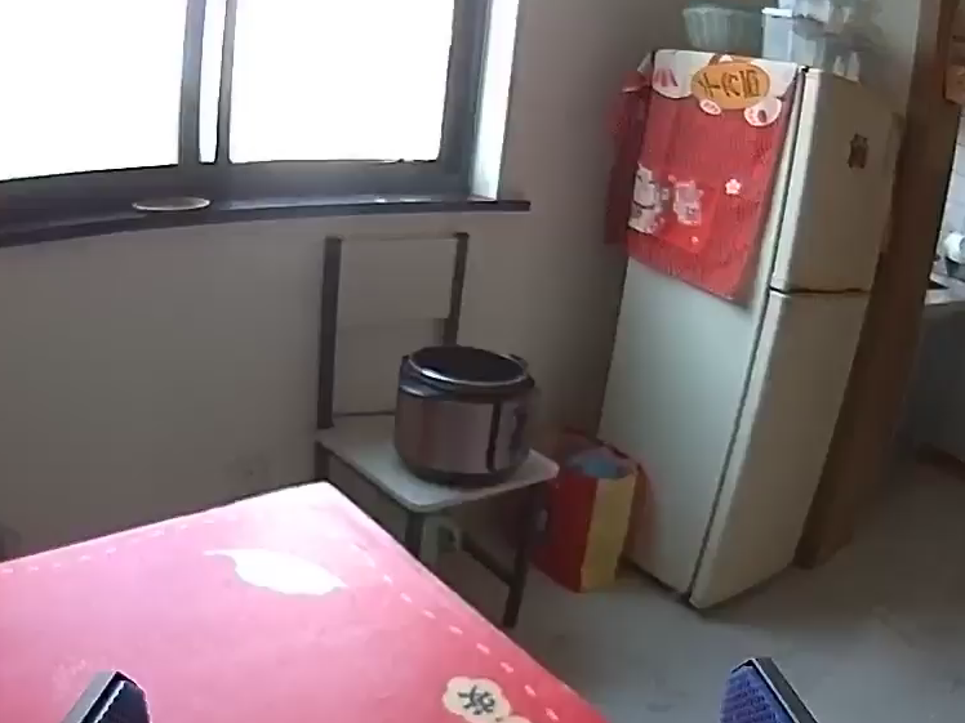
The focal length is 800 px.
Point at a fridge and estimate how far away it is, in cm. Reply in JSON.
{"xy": [765, 340], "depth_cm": 163.6}
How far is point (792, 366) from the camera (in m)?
1.710
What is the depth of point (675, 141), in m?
1.702
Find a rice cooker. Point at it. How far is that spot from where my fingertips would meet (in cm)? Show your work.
Where the fingertips would meet: pixel (434, 693), depth ≈ 12.9 cm
Rice cooker: pixel (462, 418), depth ≈ 147.6 cm
Forward = object depth − fingertip depth = 147.6 − 12.9 = 134.7 cm
Right of the fingertips ≈ 6.4 cm
Down from the fingertips ≈ -13.9 cm
Distance = √(forward² + right² + down²) = √(134.7² + 6.4² + (-13.9)²) = 135.6 cm
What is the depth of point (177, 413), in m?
1.532
